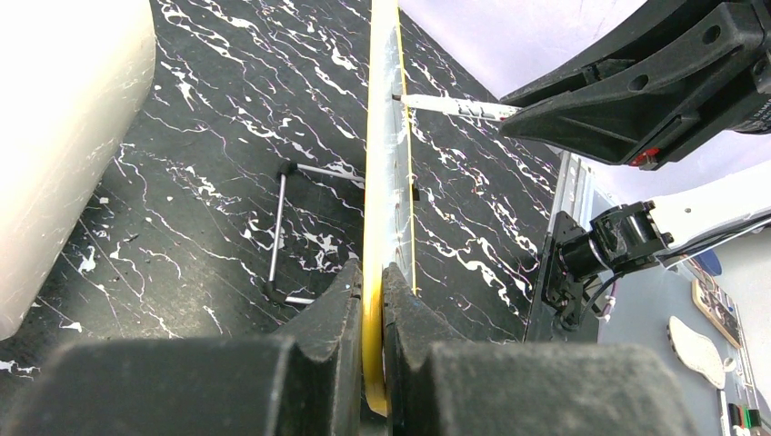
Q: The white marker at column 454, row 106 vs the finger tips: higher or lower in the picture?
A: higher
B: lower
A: A: higher
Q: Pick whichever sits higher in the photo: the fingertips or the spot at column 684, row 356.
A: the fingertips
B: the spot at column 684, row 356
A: A: the fingertips
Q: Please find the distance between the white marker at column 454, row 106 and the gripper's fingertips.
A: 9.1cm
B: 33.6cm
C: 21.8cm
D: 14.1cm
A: D: 14.1cm
